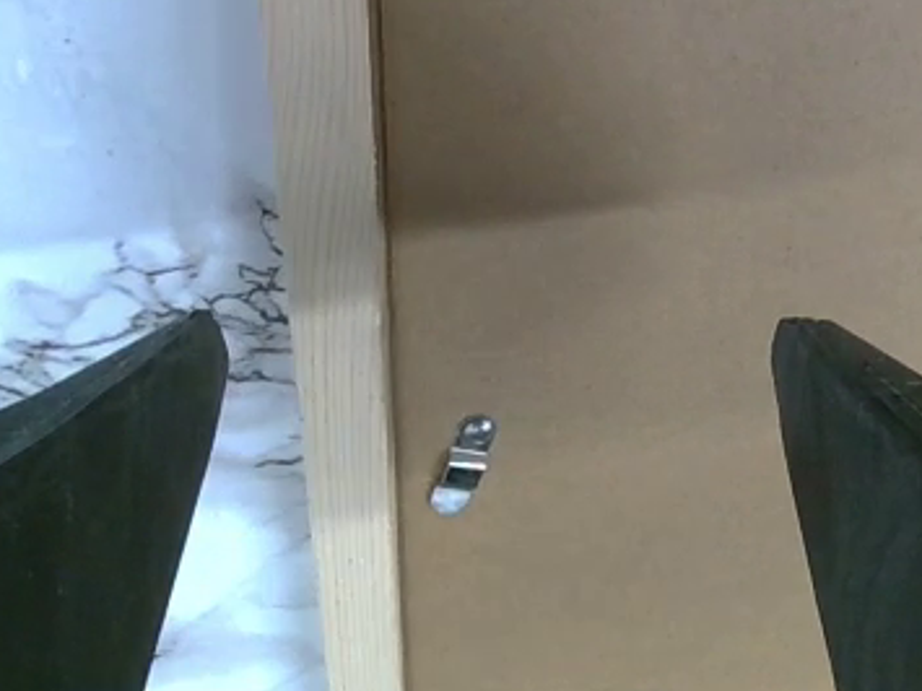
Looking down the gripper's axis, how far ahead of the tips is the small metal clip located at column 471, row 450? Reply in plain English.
The gripper's remaining advance to be level with the small metal clip located at column 471, row 450 is 1.5 cm.
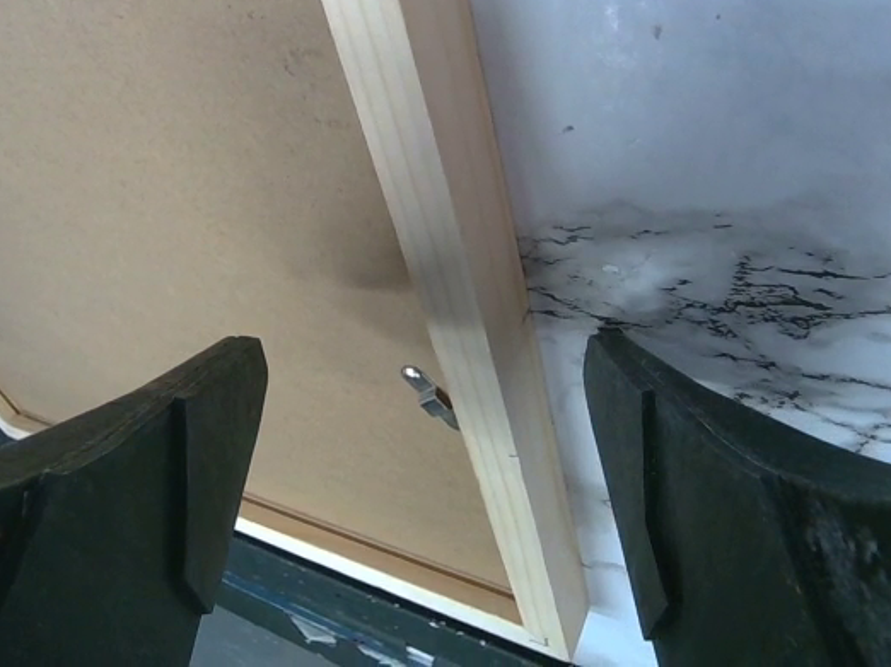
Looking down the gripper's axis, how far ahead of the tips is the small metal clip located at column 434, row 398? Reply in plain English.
The gripper's remaining advance to be level with the small metal clip located at column 434, row 398 is 0.9 cm.
